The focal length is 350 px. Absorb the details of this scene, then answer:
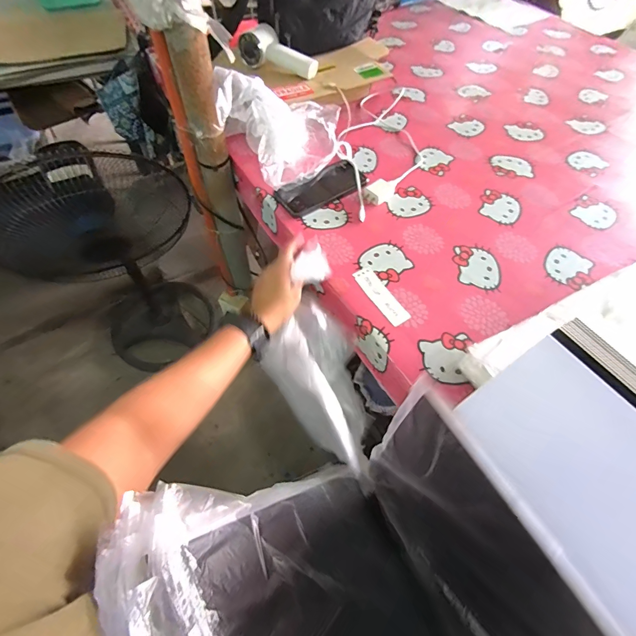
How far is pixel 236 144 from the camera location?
2.290 ft

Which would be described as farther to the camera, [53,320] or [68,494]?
[53,320]

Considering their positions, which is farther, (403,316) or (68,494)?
(403,316)

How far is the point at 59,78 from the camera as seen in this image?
1.131 metres

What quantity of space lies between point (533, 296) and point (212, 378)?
47.1 cm

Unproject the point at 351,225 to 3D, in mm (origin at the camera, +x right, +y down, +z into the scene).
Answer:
(56, -156, 588)

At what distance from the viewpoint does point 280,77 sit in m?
0.709

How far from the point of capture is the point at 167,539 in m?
0.200

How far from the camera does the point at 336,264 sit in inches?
21.19

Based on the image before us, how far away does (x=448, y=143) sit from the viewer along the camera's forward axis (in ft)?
2.369

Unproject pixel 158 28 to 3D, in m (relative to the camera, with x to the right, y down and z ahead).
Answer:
(-0.215, -0.390, 0.466)

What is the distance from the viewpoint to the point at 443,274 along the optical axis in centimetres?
53.7

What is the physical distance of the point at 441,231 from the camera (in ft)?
1.913

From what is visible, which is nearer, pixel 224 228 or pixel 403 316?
pixel 403 316

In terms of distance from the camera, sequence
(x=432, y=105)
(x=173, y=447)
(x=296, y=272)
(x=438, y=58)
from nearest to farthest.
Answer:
(x=173, y=447) → (x=296, y=272) → (x=432, y=105) → (x=438, y=58)

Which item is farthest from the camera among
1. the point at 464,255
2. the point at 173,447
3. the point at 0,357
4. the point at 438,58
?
the point at 0,357

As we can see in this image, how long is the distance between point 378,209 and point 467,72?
1.937 feet

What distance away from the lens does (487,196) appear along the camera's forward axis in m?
0.635

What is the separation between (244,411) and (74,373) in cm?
70.3

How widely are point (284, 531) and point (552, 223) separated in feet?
2.078

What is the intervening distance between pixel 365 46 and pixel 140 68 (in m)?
0.614

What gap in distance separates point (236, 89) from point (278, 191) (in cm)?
17.7

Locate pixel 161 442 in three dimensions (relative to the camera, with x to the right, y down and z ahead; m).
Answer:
(-0.157, 0.125, 0.349)
